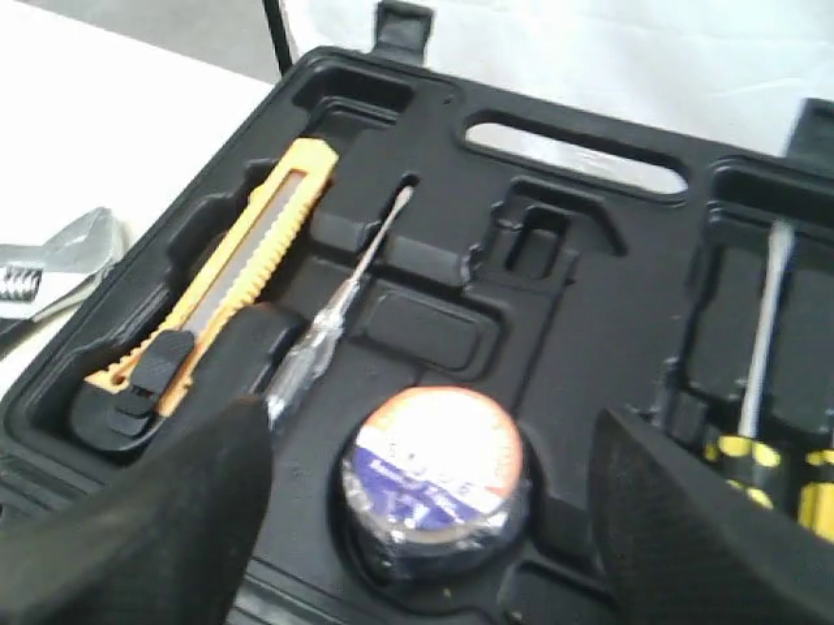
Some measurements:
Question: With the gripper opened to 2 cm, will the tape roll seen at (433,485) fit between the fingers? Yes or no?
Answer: No.

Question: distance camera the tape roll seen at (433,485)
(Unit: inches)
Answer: 6.9

